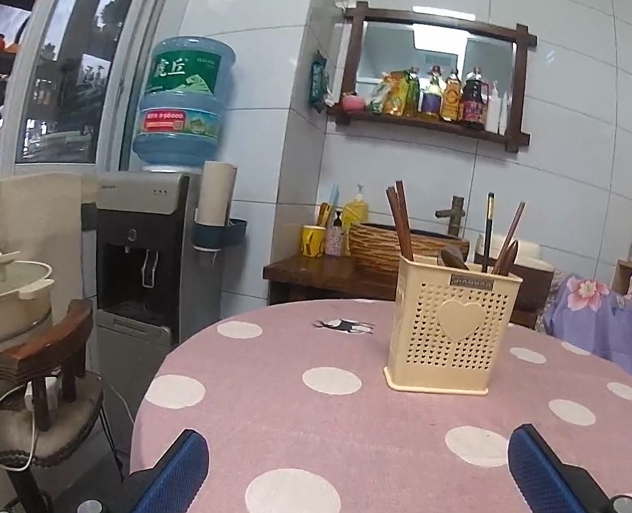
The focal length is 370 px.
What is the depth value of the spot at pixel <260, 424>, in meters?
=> The spot at pixel <260, 424> sits 0.328 m from the camera.
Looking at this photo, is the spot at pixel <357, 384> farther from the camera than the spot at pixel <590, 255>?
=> No
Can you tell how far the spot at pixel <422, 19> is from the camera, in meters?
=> The spot at pixel <422, 19> lies at roughly 1.257 m from the camera.
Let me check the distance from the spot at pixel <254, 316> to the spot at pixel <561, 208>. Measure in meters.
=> The spot at pixel <254, 316> and the spot at pixel <561, 208> sit about 1.274 m from each other.
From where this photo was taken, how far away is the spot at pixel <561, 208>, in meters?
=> The camera depth at the spot at pixel <561, 208> is 1.248 m.
